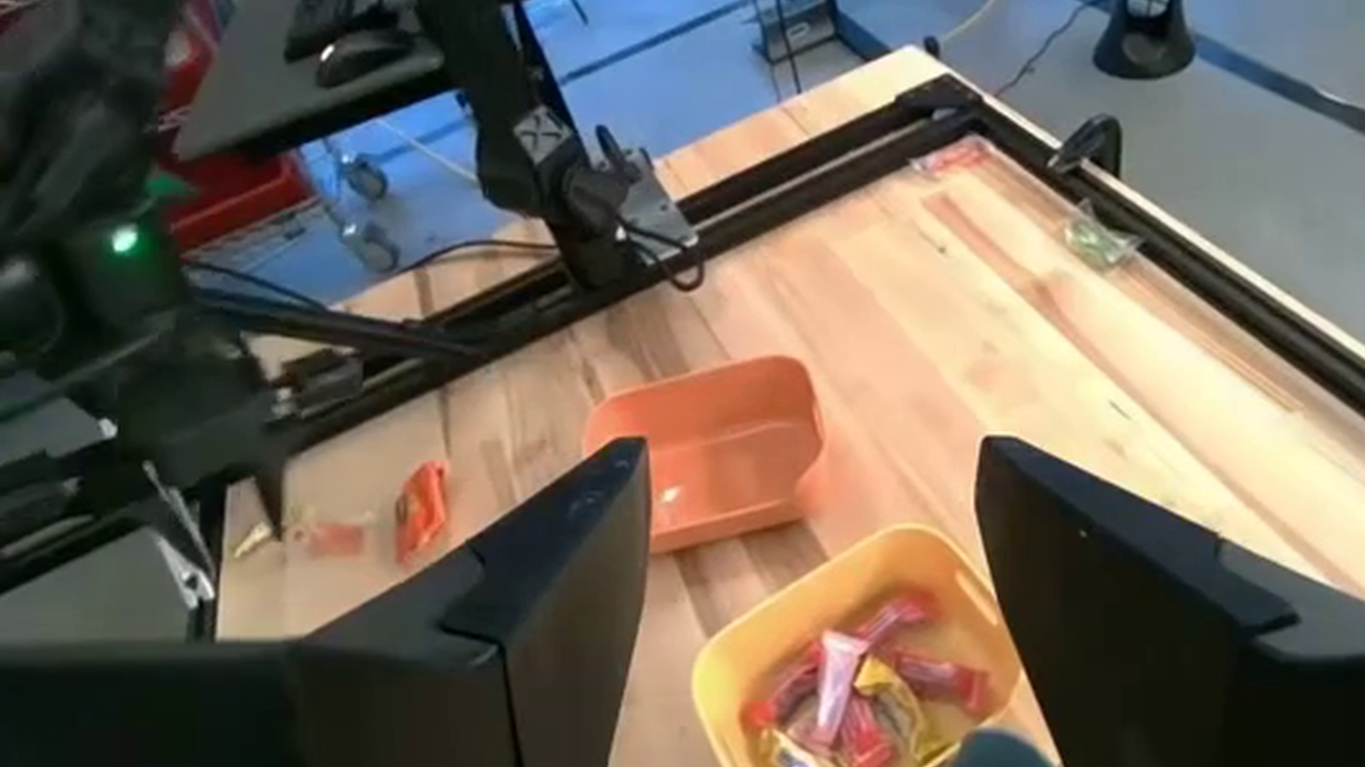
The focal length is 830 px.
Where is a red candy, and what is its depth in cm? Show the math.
Pixel: (944, 681)
Edge pixels: (896, 670), (987, 696)
Apparent size = sqrt((987 - 896)^2 + (696 - 670)^2) = 95 px
True size: about 4.7 cm
Distance = focal length * true size / apparent size = 830 * 4.7 / 95 = 41.1 cm
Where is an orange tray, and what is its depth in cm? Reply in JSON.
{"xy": [727, 420], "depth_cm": 59.5}
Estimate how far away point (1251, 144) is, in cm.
205.5
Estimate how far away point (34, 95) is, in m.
0.35
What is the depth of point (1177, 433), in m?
0.52
